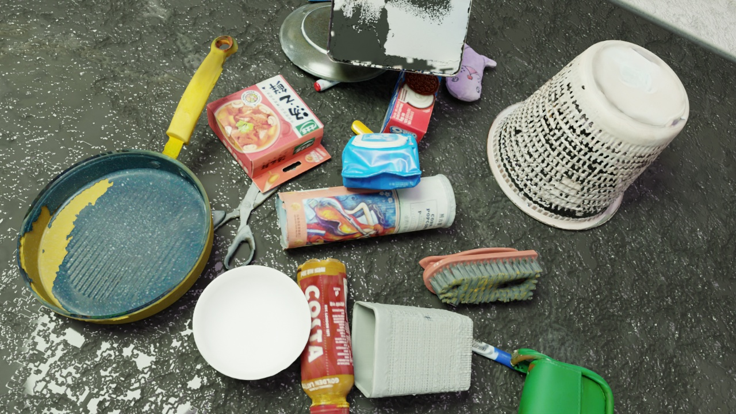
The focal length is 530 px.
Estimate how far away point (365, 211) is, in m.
0.620
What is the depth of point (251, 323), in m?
0.532
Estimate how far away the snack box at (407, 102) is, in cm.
77.5
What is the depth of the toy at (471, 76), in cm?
81.9
